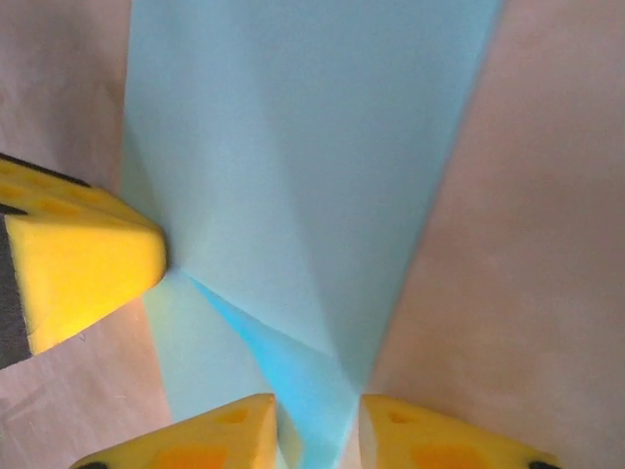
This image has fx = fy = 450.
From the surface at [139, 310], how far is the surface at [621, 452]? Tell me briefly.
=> approx 13.4 cm
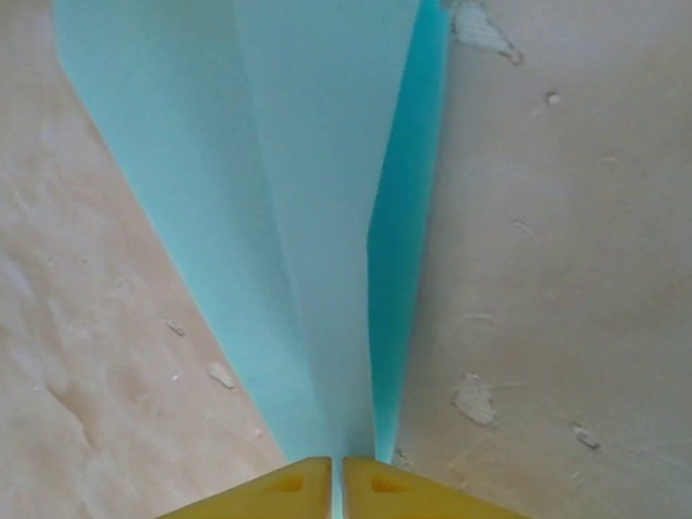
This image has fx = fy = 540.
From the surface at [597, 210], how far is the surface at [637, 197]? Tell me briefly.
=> approx 0.5 cm
